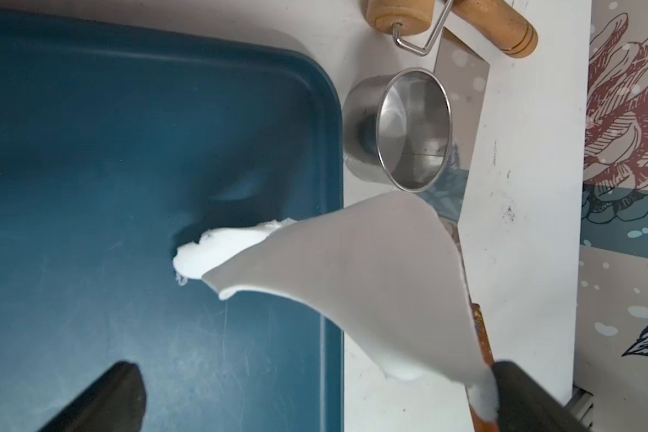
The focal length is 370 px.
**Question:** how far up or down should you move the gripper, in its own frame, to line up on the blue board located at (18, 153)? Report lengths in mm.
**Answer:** 31 mm up

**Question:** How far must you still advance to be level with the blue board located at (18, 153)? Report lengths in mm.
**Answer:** 61 mm

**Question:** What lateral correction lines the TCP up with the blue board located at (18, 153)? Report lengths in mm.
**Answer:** 109 mm to the left

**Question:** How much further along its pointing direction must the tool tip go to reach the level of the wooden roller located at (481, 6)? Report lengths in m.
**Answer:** 0.220 m

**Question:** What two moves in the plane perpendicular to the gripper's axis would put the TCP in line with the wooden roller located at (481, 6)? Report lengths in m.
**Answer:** 0.116 m to the right / 0.063 m up

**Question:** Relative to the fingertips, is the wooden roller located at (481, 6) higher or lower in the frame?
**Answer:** higher

